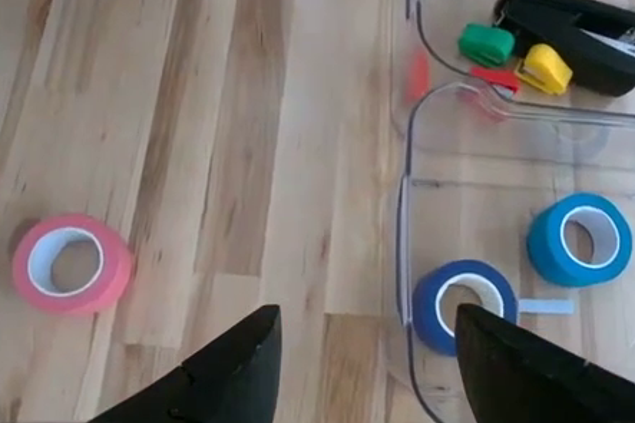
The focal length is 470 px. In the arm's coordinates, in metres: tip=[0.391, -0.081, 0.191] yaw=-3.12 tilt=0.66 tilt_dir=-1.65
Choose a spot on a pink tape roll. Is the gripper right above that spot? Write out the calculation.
Pink tape roll: pixel (59, 230)
Spot straight below the gripper: (319, 361)
Error right in the image ≈ -0.161 m
Error up in the image ≈ 0.074 m
Image right, in the arm's axes = (cos(yaw), sin(yaw)) = (cos(-3.12), sin(-3.12)) = (-1.000, -0.022)
Image up, in the arm's axes = (-sin(yaw), cos(yaw)) = (0.022, -1.000)
Move = error right × image right + error up × image up = -0.161 × (-1.000, -0.022) + 0.074 × (0.022, -1.000) = (0.163, -0.070) m
Target = tip + move = (0.391, -0.081) + (0.163, -0.070) = (0.554, -0.151) m
Length of the move = √(0.163² + (-0.070)²) = 0.177 m
Lined up (within 0.02 m)? 0.177 ≥ 0.02, so no
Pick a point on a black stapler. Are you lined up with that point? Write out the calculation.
Black stapler: pixel (595, 32)
Spot straight below the gripper: (319, 361)
Error right in the image ≈ 0.209 m
Error up in the image ≈ 0.249 m
Image right, in the arm's axes = (cos(yaw), sin(yaw)) = (cos(-3.12), sin(-3.12)) = (-1.000, -0.022)
Image up, in the arm's axes = (-sin(yaw), cos(yaw)) = (0.022, -1.000)
Move = error right × image right + error up × image up = 0.209 × (-1.000, -0.022) + 0.249 × (0.022, -1.000) = (-0.204, -0.254) m
Target = tip + move = (0.391, -0.081) + (-0.204, -0.254) = (0.187, -0.335) m
Length of the move = √((-0.204)² + (-0.254)²) = 0.326 m
Lined up (within 0.02 m)? 0.326 ≥ 0.02, so no
